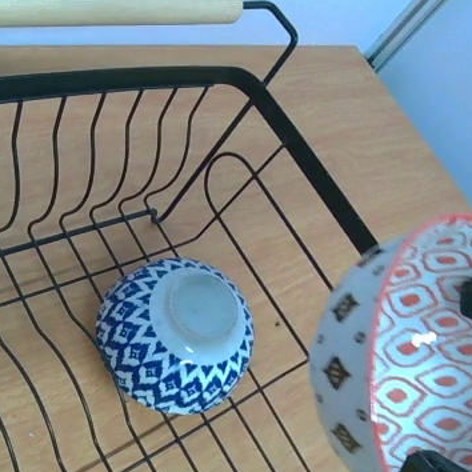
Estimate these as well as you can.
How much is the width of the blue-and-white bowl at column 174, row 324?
10.3 centimeters
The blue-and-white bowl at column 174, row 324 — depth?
33.3 centimeters
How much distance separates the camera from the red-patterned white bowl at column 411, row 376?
23.6 centimeters
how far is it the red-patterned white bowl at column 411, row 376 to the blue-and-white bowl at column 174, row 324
14.6 centimeters
